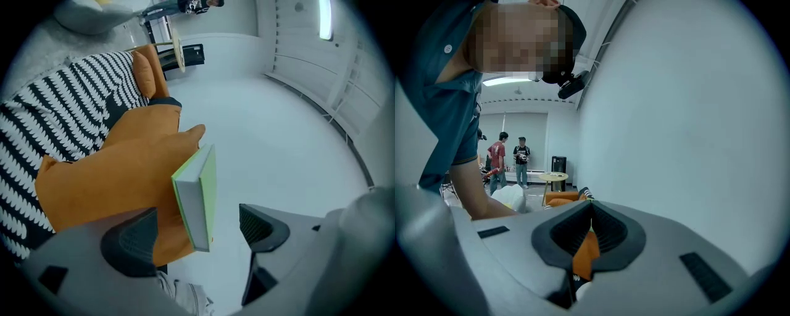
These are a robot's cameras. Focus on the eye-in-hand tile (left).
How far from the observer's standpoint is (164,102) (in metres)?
0.689

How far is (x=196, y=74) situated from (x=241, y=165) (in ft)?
7.793

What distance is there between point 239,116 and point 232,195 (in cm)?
65.7

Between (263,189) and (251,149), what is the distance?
9.75 inches

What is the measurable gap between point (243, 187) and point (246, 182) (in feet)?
0.086

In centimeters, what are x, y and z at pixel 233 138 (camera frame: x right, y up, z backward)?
(23.5, 13.6, -59.4)

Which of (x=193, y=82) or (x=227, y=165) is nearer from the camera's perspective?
(x=227, y=165)

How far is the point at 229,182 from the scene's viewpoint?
1.438 feet

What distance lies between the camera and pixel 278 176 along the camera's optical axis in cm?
40.5

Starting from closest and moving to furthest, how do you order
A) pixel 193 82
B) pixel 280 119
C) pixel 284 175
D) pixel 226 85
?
pixel 284 175 < pixel 280 119 < pixel 226 85 < pixel 193 82

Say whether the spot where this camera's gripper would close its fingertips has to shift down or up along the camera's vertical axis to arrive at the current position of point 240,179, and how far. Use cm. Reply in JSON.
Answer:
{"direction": "down", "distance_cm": 4.9}

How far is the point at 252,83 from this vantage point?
126.2 centimetres

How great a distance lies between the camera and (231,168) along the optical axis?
475mm

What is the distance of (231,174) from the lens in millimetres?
458

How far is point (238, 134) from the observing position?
24.11 inches

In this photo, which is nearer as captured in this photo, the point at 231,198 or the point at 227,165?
the point at 231,198

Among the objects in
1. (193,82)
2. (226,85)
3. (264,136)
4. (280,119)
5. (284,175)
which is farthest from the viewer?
(193,82)

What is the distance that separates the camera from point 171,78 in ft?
5.775

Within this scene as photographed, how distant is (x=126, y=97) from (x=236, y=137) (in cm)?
74.9

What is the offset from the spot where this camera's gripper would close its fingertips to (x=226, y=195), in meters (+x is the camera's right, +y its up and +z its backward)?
(0.125, -0.119, -0.301)

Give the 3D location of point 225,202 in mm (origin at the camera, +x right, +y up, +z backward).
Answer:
(127, -203, -397)

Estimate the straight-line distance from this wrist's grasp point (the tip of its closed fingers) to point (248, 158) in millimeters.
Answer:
478

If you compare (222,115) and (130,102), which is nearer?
(130,102)

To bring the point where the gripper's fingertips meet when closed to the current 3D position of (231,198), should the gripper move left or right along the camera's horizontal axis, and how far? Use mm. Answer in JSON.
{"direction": "right", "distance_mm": 143}

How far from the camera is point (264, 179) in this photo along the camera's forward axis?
0.412 m

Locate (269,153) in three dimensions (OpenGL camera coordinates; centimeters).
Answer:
(43.1, 3.3, -48.7)

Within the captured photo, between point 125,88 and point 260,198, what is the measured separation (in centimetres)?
94.1
